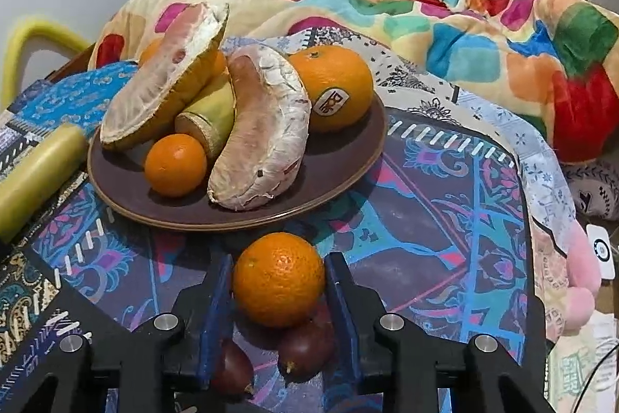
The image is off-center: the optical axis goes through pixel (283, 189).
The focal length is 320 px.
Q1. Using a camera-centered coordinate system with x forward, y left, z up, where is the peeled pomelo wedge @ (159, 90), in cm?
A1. (16.9, 6.6, 5.4)

